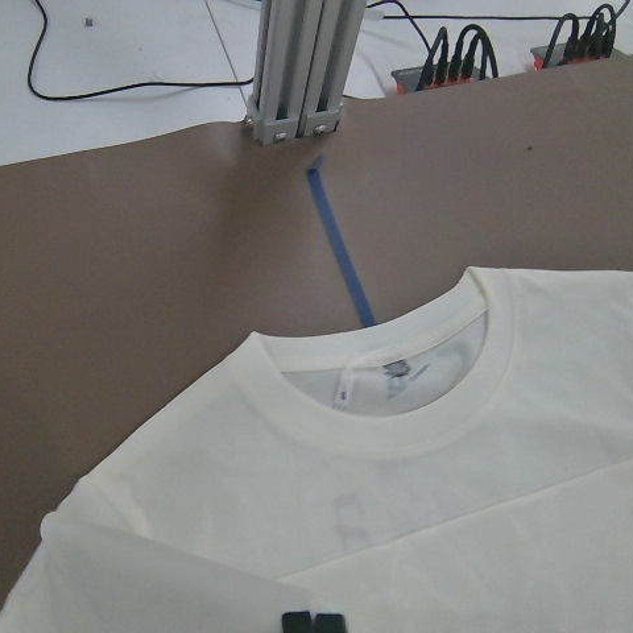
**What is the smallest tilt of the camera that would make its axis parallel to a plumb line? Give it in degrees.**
28 degrees

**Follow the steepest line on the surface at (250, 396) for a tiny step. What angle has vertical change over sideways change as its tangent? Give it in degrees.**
1 degree

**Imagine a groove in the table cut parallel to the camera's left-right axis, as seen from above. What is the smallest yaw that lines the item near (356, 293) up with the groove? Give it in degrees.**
75 degrees

